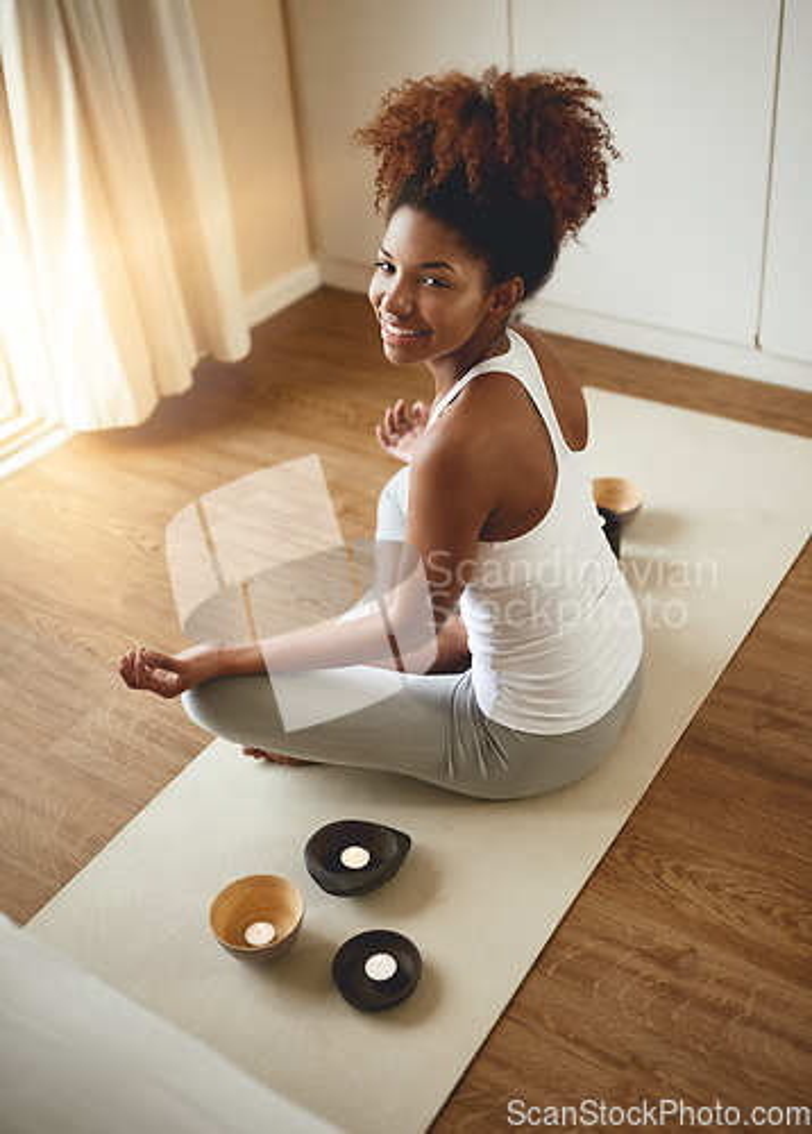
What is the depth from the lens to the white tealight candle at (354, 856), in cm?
173.6
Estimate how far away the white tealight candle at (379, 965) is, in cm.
159.7
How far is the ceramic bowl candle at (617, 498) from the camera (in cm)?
238.7
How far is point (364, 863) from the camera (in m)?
1.74
